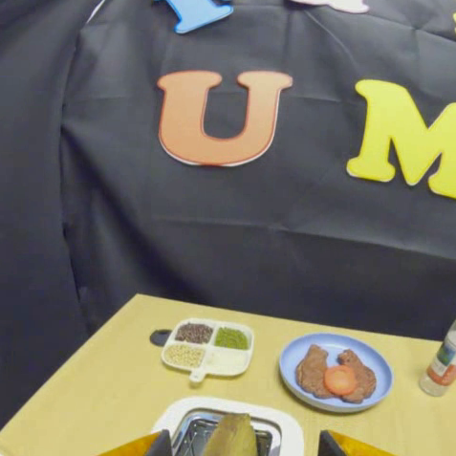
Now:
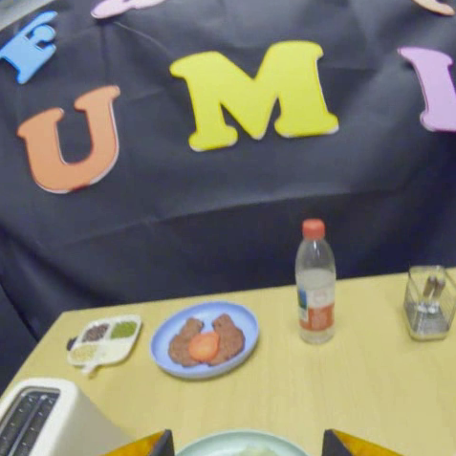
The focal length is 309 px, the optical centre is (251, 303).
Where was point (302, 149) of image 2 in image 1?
[440, 208]
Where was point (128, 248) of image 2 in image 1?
[241, 248]
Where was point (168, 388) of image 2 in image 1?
[298, 416]
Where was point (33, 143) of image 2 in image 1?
[173, 100]
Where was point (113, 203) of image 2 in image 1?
[241, 195]
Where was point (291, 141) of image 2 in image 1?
[435, 197]
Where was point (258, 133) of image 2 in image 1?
[413, 180]
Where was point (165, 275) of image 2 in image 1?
[267, 288]
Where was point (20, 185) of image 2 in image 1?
[139, 139]
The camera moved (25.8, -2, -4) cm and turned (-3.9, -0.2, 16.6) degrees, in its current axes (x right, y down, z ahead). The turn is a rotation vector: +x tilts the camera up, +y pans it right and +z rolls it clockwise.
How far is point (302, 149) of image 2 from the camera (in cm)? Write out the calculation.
Match in image 1: (440, 208)
Lens distortion: too large to triangulate
Depth ≈ 64.4 cm
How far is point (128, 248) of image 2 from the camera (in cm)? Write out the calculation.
Match in image 1: (241, 248)
Lens distortion: too large to triangulate
Depth ≈ 77.1 cm
